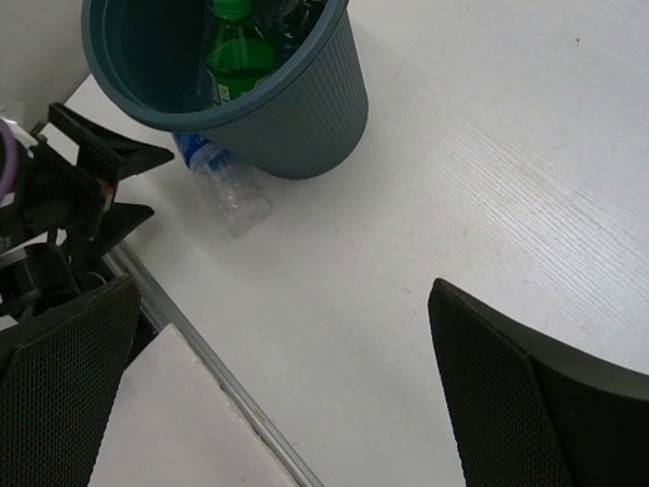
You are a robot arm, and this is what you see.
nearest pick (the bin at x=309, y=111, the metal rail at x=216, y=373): the bin
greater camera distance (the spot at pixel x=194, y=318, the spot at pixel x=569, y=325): the spot at pixel x=194, y=318
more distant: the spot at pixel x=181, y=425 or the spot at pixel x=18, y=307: the spot at pixel x=181, y=425
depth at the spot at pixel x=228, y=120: 0.347 m
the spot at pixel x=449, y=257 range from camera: 0.518 m
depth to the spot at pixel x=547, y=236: 0.495 m
